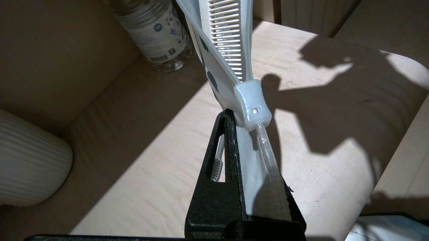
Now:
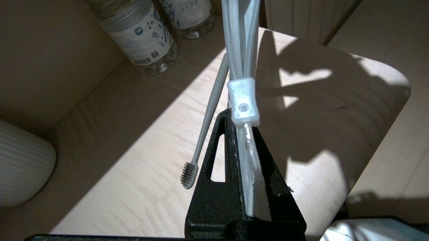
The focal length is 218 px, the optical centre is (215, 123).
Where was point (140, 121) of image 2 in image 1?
[158, 118]
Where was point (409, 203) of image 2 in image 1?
[414, 200]
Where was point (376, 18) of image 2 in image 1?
[376, 17]
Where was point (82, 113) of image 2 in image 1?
[97, 112]
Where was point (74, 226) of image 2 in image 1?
[96, 224]
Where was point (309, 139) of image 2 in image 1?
[334, 132]
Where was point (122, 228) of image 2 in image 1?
[147, 224]
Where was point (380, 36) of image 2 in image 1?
[381, 35]
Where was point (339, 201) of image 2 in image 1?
[367, 193]
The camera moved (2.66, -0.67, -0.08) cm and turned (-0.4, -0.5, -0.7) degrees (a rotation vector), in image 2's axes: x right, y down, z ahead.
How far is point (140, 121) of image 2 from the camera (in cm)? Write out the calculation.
In image 1: (158, 118)
Lens distortion: small
Without the rotation = (158, 118) rotated by (0.4, 0.5, 0.7) degrees = (160, 116)
Parallax in x = 160 - 140 = 20 px
Pixels from centre = 160 - 215 = -55 px
Depth = (focal length * move right - pixels from centre * move ahead) / parallax = (218 * 2.66 - (-55) * (-0.08)) / 20 = (579.88 - 4.4) / 20 = 575.48 / 20 = 28.8 cm
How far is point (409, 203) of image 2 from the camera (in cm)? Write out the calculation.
In image 1: (414, 200)
Lens distortion: small
Without the rotation = (414, 200) rotated by (0.4, 0.5, 0.7) degrees = (416, 201)
Parallax in x = 416 - 409 = 7 px, too small to triangulate
Depth by eye: about 77.4 cm
